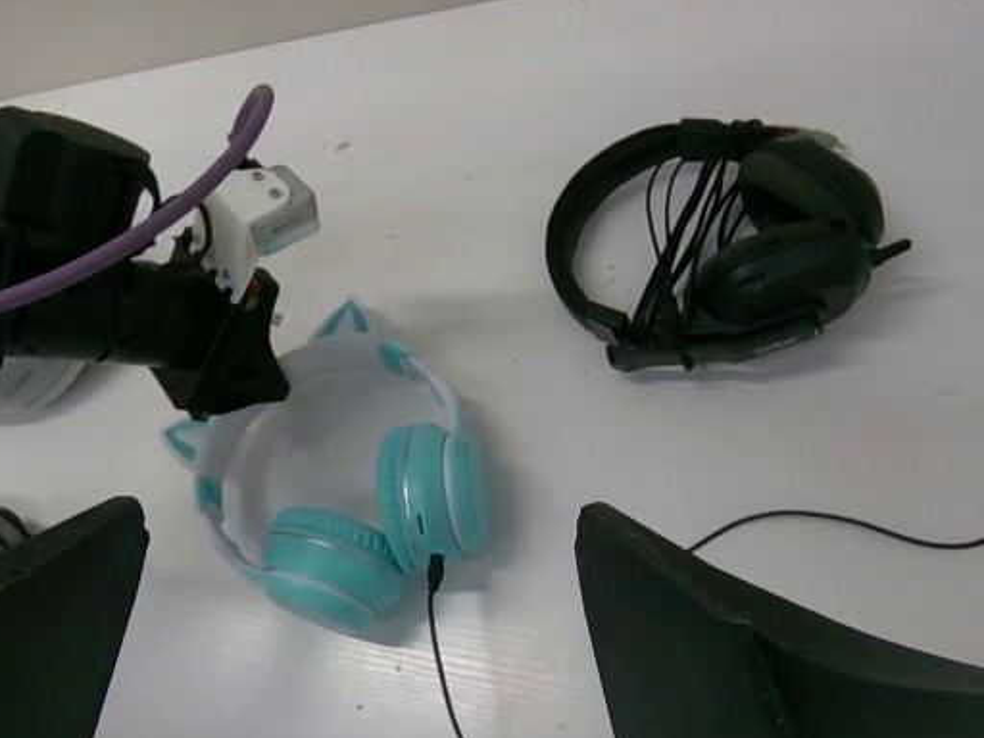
* **remaining stroke from fingertips to the ear cup seen at column 333, row 569:** 12 centimeters
* **finger-to-teal cat ear seen at column 350, row 319 gap:** 40 centimeters
* **TCP lateral offset to the ear cup seen at column 333, row 569:** left 2 centimeters
